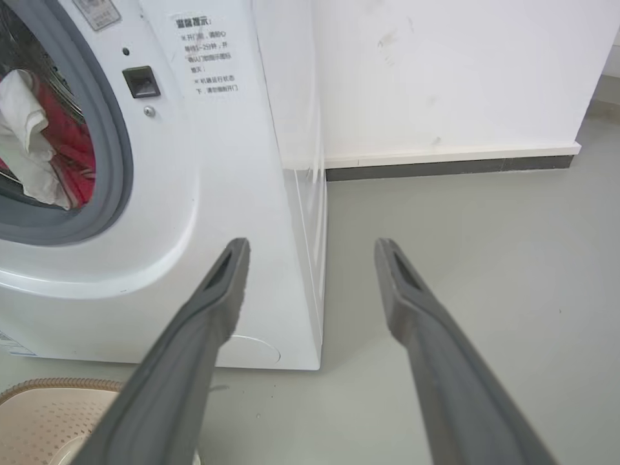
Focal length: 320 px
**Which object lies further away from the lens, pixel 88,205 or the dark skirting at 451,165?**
The dark skirting at 451,165

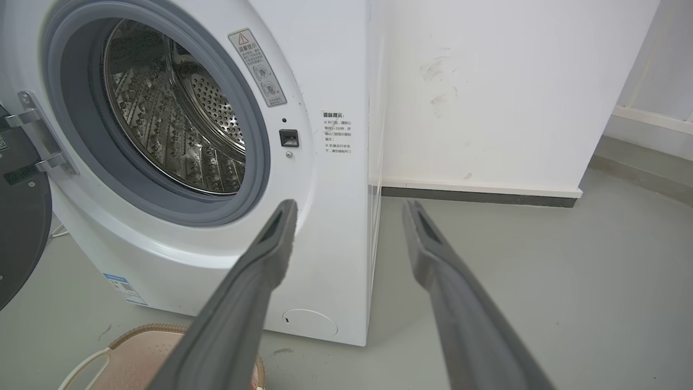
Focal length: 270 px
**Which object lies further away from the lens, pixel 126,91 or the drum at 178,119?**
The drum at 178,119

